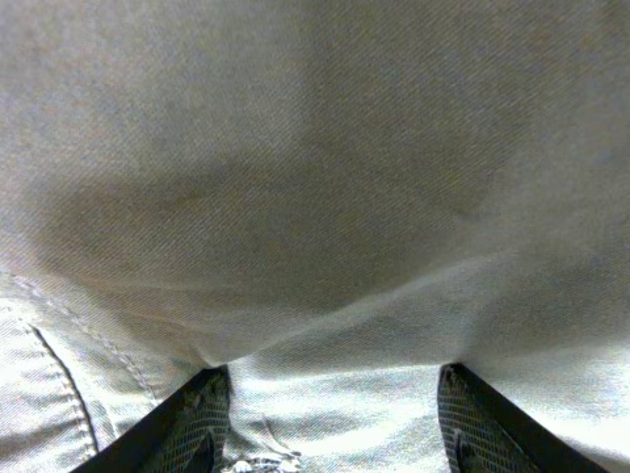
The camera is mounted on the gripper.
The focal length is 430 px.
viewer distance to the cloth near 331,197 - 83 mm.
point 324,411 range from camera - 104 mm.
front-most of point 260,75, point 608,426 - Point 260,75.
point 280,200 camera distance - 83 mm.
distance camera to point 36,32 - 73 mm.
true distance point 251,259 to point 280,200 - 14 mm.
depth at point 251,259 - 87 mm.
depth of point 15,221 - 87 mm.
